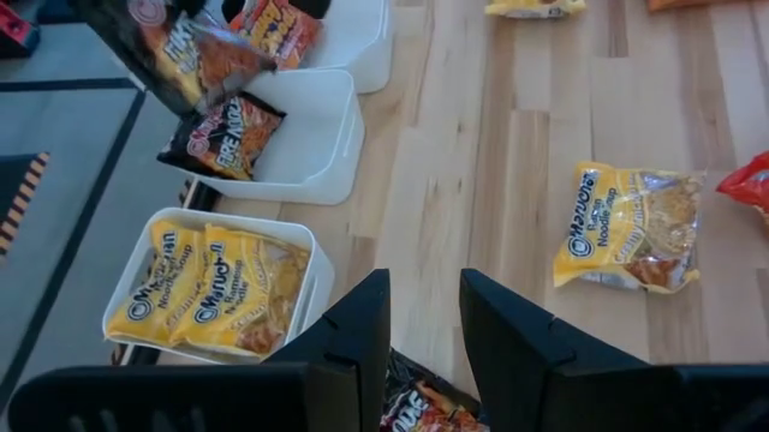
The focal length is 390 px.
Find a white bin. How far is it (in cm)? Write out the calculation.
Location: (319, 125)
Edges: (277, 199), (286, 72)
Size in the image = sqrt((286 - 277)**2 + (199 - 72)**2) = 127 px
Actual size ~ 15.1 cm
Distance from the camera = focal length * actual size / size in the image = 390 * 15.1 / 127 = 46.4 cm
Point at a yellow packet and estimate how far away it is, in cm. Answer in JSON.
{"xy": [629, 245], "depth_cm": 33.2}
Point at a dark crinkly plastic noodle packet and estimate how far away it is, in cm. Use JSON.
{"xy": [194, 61], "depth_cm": 32.4}
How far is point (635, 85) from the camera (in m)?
0.442
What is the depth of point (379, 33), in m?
0.463
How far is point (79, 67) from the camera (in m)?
2.072
